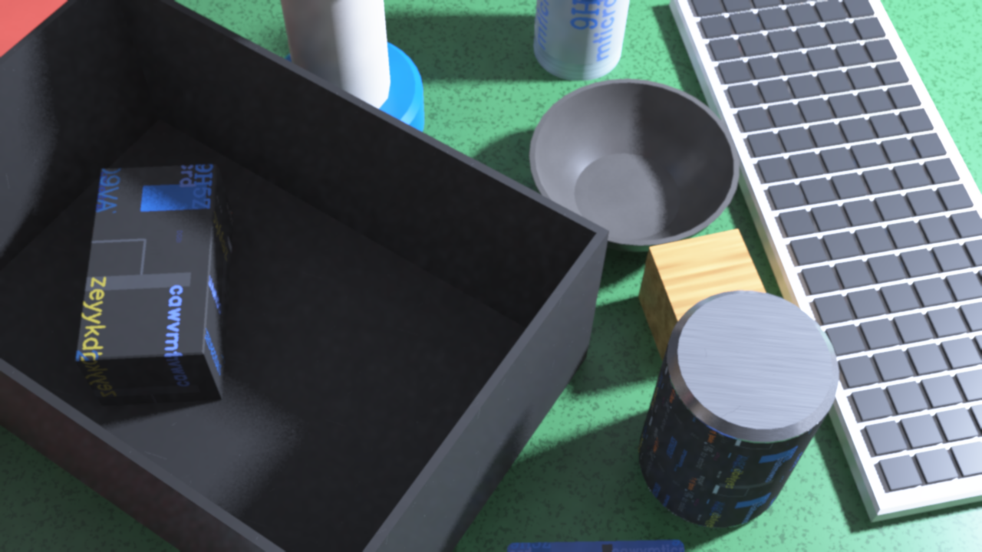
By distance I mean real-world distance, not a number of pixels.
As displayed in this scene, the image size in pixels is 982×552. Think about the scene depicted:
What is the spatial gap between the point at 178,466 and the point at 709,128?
34.4cm

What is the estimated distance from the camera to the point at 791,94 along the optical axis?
0.710m

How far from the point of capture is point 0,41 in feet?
2.415

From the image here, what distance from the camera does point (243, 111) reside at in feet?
2.086

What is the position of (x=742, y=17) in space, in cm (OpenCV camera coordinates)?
(15.8, -16.3, 74.0)

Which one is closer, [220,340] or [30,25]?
[220,340]

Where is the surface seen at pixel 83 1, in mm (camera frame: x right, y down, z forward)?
(-208, -140, 601)

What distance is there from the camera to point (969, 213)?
66.2 centimetres

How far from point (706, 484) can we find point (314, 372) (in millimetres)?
212

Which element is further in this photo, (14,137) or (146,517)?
(14,137)

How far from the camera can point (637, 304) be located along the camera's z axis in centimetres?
64.6

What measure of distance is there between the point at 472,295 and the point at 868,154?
0.808 ft

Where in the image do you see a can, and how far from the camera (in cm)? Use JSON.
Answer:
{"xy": [735, 406], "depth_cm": 49.2}

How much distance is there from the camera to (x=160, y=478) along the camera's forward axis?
1.511 feet

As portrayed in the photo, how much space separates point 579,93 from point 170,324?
26.4cm

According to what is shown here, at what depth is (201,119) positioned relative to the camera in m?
0.673

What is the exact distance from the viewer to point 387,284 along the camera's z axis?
64.7 cm

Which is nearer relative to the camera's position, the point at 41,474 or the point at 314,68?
the point at 41,474
